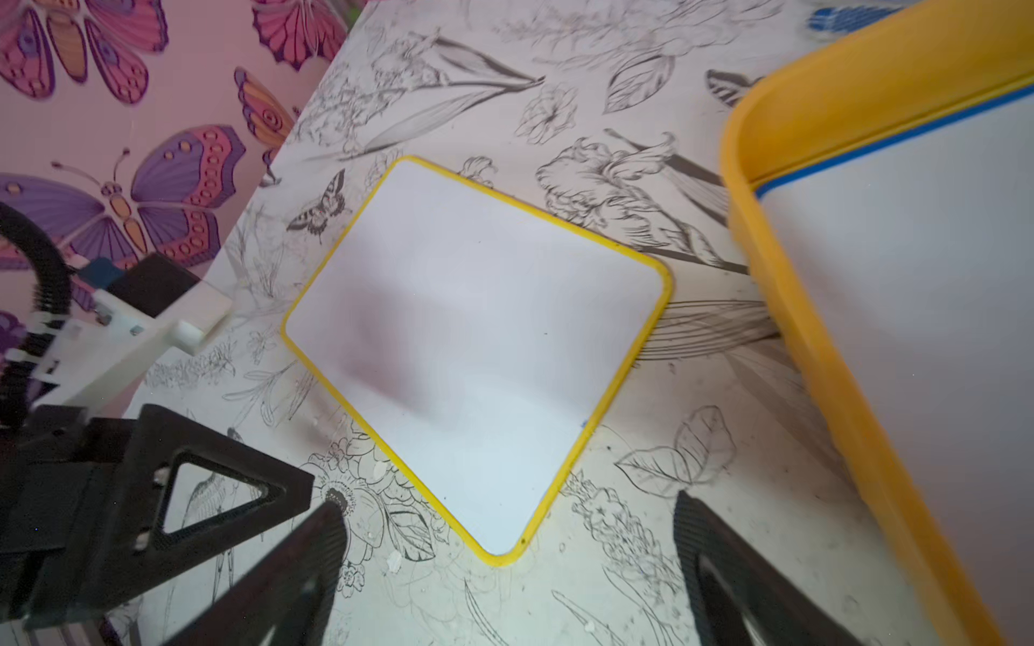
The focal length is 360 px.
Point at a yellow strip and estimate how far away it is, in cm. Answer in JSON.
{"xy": [497, 559], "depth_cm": 22.4}
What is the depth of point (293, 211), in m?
0.420
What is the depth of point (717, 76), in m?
0.284
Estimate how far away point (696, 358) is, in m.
0.222
